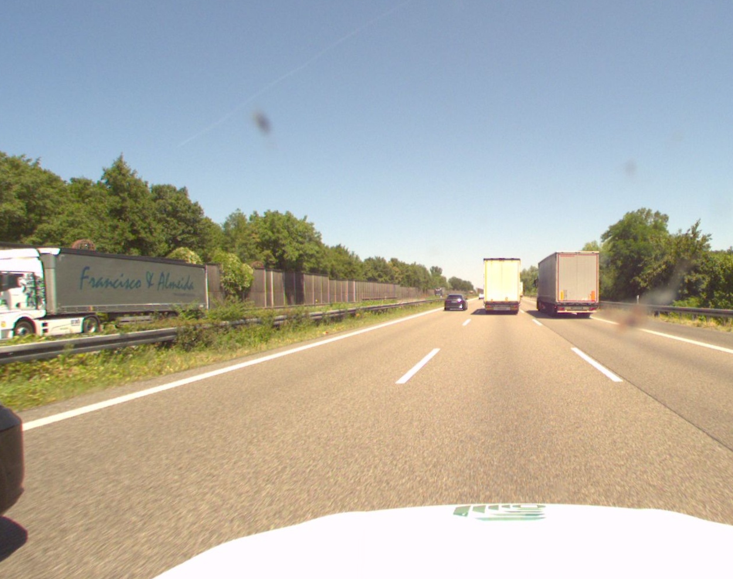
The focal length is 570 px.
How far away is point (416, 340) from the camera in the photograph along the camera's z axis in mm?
18881

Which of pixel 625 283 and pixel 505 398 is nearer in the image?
pixel 505 398

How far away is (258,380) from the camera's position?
11.0 m

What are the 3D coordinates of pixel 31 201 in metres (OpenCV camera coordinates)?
(-23.96, -6.43, 48.90)

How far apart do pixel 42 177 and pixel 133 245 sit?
10716mm

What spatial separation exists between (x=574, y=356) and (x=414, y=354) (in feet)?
13.2

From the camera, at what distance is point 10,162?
44435 mm

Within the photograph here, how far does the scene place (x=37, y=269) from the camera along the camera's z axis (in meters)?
28.4

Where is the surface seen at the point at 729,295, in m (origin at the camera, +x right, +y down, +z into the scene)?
(20.21, 0.36, 28.35)

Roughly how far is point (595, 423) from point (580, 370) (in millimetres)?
4628

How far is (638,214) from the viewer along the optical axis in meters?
47.2

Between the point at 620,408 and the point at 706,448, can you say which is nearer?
the point at 706,448

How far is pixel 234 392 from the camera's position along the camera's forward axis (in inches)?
382

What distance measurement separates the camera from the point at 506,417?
6.73m

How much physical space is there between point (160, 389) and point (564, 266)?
2537cm

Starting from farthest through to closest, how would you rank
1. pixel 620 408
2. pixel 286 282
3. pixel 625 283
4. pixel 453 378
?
pixel 286 282 → pixel 625 283 → pixel 453 378 → pixel 620 408

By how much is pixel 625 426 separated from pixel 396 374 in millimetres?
5461

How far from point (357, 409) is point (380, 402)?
0.50m

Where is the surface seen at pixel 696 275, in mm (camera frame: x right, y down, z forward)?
(21875, -926, 34164)

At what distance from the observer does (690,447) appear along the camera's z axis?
16.4 feet

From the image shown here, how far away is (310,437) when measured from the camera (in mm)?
6354

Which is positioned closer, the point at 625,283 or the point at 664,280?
the point at 664,280

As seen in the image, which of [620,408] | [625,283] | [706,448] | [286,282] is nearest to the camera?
[706,448]
